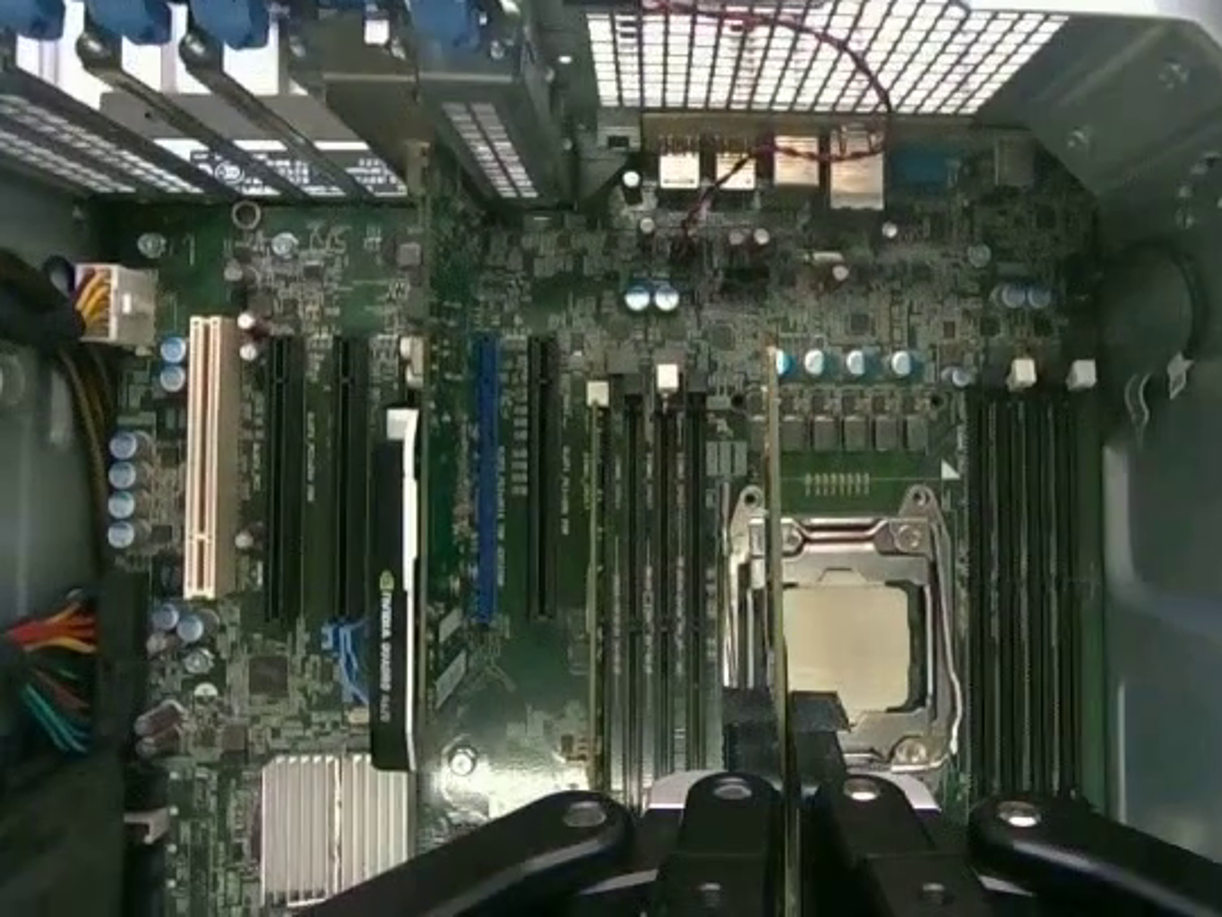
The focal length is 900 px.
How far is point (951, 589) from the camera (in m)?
0.30
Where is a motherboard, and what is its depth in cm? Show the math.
Pixel: (480, 578)
Edges: (129, 565), (1093, 433)
Size in pixels = √((1093 − 129)² + (565 − 433)²) = 973 px
Actual size ≈ 31.4 cm
Distance from the camera = focal length × actual size / size in pixels = 900 × 31.4 / 973 = 29.0 cm
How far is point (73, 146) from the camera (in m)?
0.23
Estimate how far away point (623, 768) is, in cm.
28.5
